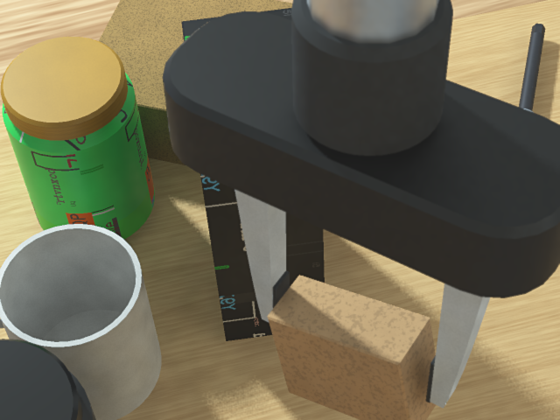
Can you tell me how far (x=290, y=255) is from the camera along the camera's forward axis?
0.64m

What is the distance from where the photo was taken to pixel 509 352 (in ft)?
2.27

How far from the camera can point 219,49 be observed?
42.5 centimetres

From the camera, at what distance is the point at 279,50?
1.390 ft

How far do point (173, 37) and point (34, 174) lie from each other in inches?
5.91

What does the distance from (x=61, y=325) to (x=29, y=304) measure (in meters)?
0.04

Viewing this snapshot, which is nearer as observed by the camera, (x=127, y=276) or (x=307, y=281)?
(x=307, y=281)

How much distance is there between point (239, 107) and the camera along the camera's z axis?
0.40 m

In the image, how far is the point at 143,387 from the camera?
0.67 m

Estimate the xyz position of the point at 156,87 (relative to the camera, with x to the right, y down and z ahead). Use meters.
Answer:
(-0.079, -0.079, 0.760)

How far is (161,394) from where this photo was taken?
0.69 m

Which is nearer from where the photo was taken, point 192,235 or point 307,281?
point 307,281

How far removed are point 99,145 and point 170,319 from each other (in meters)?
0.12

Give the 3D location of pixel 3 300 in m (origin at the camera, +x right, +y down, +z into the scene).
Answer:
(-0.148, 0.049, 0.637)

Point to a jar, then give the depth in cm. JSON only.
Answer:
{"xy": [78, 136], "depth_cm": 66.5}

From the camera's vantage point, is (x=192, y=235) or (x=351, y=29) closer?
(x=351, y=29)

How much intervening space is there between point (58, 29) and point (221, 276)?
1.016 feet

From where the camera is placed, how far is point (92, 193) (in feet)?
2.30
